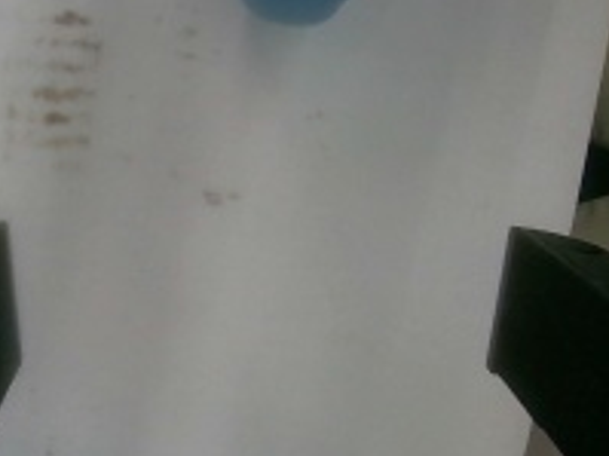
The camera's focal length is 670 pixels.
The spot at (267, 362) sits 310mm from the camera.
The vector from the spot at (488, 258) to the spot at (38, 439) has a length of 226mm.
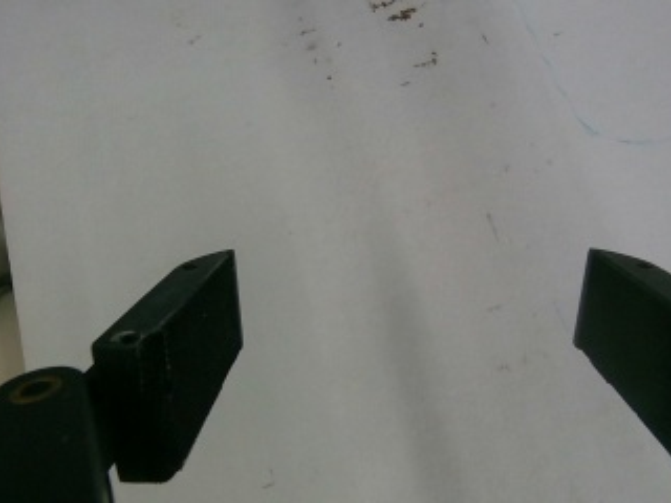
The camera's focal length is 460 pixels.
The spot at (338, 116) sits 241mm from the camera.
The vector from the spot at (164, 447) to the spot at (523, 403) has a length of 170mm.
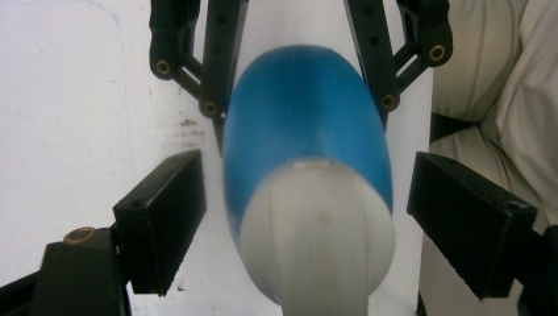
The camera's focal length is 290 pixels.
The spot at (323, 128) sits 62mm from the camera.
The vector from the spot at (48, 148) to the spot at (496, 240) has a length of 369mm.
